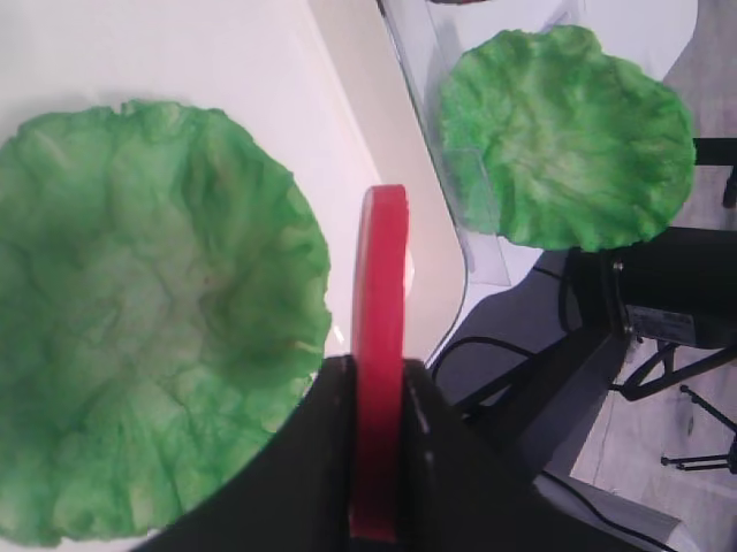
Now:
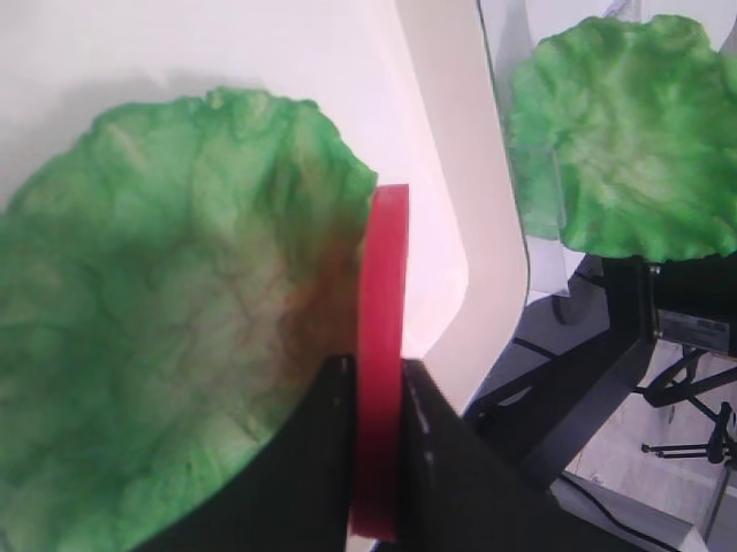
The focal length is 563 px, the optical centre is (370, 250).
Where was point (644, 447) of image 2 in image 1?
[663, 460]
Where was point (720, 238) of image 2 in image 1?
[640, 225]
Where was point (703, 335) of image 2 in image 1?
[670, 328]
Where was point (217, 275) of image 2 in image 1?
[138, 258]
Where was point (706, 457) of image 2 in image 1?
[727, 467]
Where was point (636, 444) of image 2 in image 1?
[655, 456]
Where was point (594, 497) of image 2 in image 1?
[585, 497]
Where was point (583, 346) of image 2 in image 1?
[557, 345]
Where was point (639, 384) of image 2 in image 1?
[615, 381]
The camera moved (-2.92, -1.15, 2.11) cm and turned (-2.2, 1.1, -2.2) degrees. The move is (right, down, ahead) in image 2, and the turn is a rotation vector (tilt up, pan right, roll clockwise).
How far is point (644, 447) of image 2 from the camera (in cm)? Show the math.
In image 1: (663, 460)
Lens distortion: small
Without the rotation = (663, 460) rotated by (2.2, -1.1, 2.2) degrees = (638, 444)
Disparity in x = 638 - 644 = -6 px, too small to triangulate
Depth ≈ 428.4 cm
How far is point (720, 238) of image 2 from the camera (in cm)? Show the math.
In image 1: (640, 225)
Lens distortion: small
Without the rotation = (640, 225) rotated by (2.2, -1.1, 2.2) degrees = (629, 214)
Disparity in x = 629 - 720 = -91 px
Pixels from centre = 629 - 370 = 259 px
Depth = (focal length × move right - pixels from centre × move ahead) / disparity = (563 × (-2.92) - 259 × 2.11) / (-91) = (-1643.96 - 546.49) / (-91) = -2190.45 / (-91) = 24.1 cm
